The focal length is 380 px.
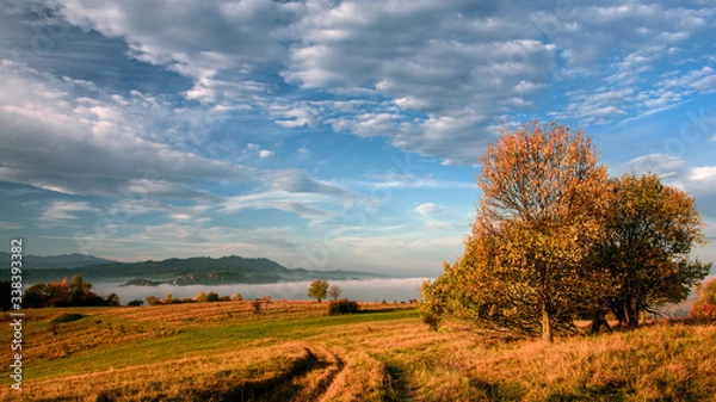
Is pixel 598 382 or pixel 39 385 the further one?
pixel 39 385

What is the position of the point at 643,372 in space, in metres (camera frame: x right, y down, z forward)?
(9.47, 5.69, 12.45)

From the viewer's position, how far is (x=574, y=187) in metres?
20.7

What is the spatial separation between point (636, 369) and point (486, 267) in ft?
31.5

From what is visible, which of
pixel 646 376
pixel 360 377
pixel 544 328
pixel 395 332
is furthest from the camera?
pixel 395 332

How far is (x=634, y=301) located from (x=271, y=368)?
2331 centimetres

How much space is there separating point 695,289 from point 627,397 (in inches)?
824

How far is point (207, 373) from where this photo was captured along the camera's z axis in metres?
19.2

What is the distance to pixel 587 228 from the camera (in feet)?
65.2

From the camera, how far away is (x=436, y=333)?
37.8 metres

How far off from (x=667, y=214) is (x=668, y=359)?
43.9ft

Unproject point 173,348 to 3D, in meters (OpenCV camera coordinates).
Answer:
(-20.53, 16.48, 41.81)

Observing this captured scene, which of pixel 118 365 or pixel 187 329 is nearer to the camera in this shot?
pixel 118 365

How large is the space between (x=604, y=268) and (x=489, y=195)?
7821mm

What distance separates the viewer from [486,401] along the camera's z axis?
38.9ft

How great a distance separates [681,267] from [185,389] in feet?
95.3

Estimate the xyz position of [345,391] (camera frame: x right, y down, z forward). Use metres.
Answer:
(-0.52, 7.98, 15.69)

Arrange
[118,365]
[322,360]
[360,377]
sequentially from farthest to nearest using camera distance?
[118,365] → [322,360] → [360,377]

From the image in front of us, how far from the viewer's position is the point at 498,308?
23297 millimetres

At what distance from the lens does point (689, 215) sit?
23.3m

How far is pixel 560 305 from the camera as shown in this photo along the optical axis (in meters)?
21.4

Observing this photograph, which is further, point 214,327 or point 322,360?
point 214,327

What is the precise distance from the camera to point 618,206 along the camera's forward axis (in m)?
23.5
